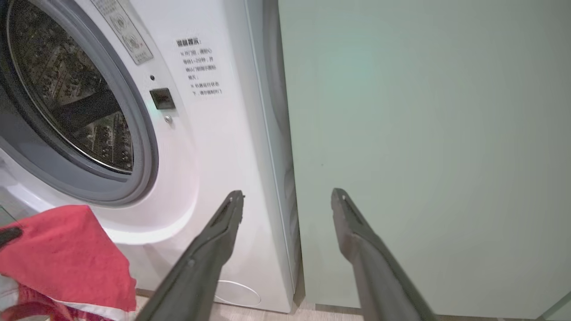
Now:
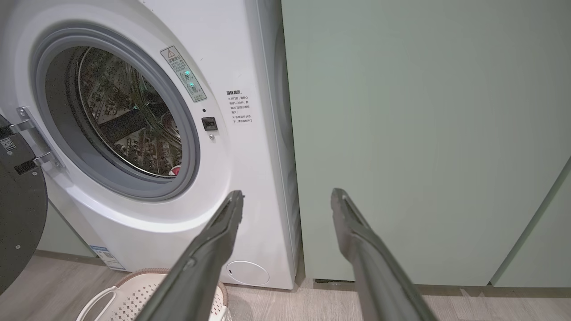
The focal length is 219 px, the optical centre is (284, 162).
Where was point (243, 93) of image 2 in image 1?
[204, 43]
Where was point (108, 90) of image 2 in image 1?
[69, 66]
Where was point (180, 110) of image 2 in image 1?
[120, 81]
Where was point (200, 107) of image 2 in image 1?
[146, 72]
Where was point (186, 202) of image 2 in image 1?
[150, 208]
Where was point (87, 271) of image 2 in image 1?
hidden
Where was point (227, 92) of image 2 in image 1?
[178, 43]
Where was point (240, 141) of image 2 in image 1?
[207, 125]
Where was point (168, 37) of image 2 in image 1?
out of view
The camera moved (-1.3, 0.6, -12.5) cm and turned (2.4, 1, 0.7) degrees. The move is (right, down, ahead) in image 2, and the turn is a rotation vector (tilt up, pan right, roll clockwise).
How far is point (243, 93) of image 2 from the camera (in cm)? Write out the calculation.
In image 1: (204, 43)
Lens distortion: small
Without the rotation = (204, 43) rotated by (-2.4, -1, -0.7) degrees = (200, 55)
Parallax in x = 200 - 243 = -43 px
Pixels from centre = 200 - 284 = -84 px
Depth = (focal length * move right - pixels from centre * move ahead) / parallax = (219 * (-1.3) - (-84) * (-12.5)) / (-43) = (-284.7 - 1050) / (-43) = -1334.7 / (-43) = 31.0 cm
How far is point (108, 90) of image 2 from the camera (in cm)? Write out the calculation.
In image 1: (69, 66)
Lens distortion: too large to triangulate
Depth by eye: about 60.5 cm
